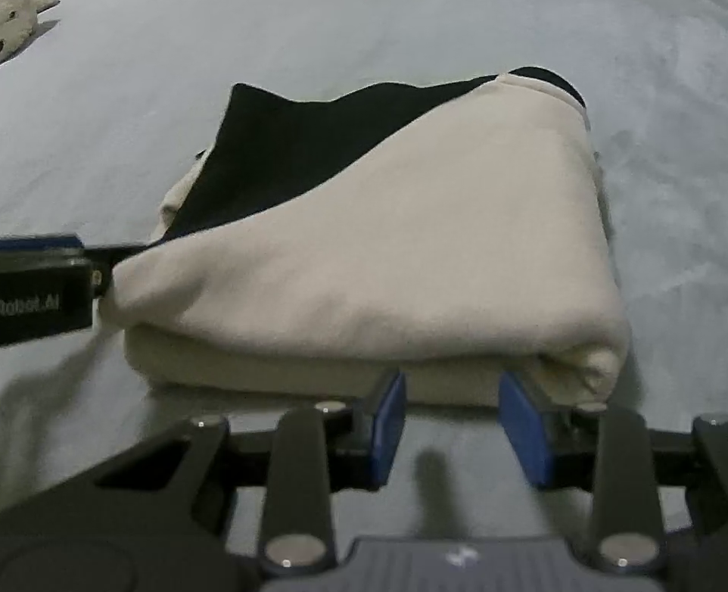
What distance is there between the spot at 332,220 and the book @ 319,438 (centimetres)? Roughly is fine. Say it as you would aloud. Can't see any book.
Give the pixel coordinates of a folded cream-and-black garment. 404,245
